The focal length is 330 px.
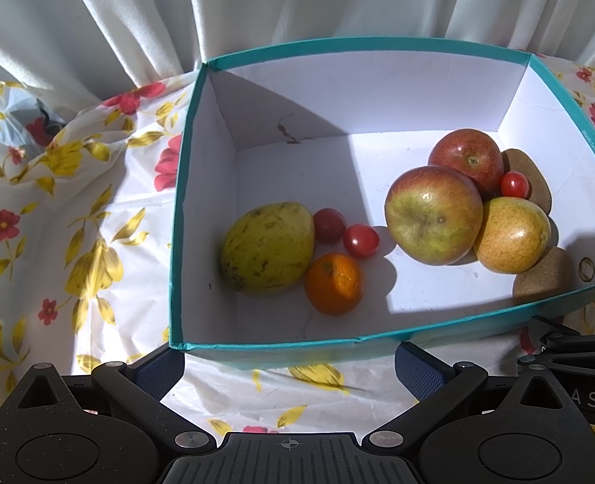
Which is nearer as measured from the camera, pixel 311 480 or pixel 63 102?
pixel 311 480

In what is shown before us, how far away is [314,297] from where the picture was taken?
213mm

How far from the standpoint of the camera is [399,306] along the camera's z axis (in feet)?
0.760

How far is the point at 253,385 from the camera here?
21.7 cm

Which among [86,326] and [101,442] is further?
[86,326]

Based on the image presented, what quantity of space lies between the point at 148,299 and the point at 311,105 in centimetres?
21.6

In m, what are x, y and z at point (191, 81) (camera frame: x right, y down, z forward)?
(-0.131, -0.204, 0.365)

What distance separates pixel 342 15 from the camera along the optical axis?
0.350 m

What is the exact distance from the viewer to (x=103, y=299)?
0.257 m

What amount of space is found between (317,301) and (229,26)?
32.7 cm

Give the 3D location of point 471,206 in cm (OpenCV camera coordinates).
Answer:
(11.2, -2.4, 19.0)

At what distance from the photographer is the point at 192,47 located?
1.126 ft

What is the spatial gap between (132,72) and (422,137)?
0.351 m

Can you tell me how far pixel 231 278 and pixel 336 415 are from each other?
0.118m

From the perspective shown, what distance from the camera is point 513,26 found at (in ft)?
1.109

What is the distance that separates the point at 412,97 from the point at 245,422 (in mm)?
299

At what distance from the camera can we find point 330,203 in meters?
0.274

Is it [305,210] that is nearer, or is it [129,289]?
[305,210]

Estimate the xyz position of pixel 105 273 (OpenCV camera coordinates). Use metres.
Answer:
(-0.179, 0.027, 0.268)

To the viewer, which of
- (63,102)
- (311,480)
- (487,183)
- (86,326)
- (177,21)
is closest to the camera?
(311,480)

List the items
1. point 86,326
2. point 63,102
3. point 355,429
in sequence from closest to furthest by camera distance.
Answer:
1. point 355,429
2. point 86,326
3. point 63,102

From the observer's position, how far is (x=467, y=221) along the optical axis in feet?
0.623

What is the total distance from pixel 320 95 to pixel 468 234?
0.163 metres
